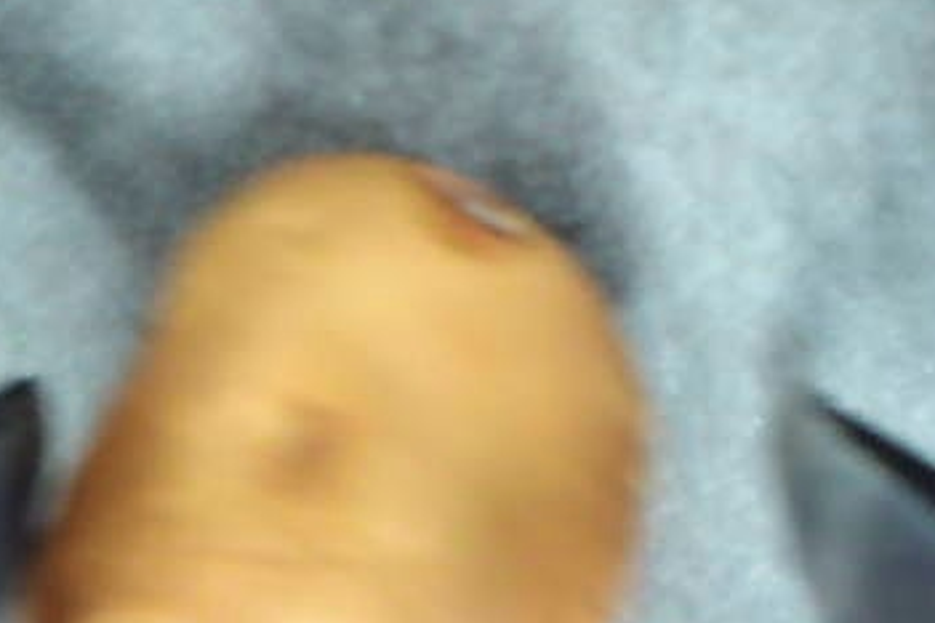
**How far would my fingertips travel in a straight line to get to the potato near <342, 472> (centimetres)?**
~3.0 centimetres

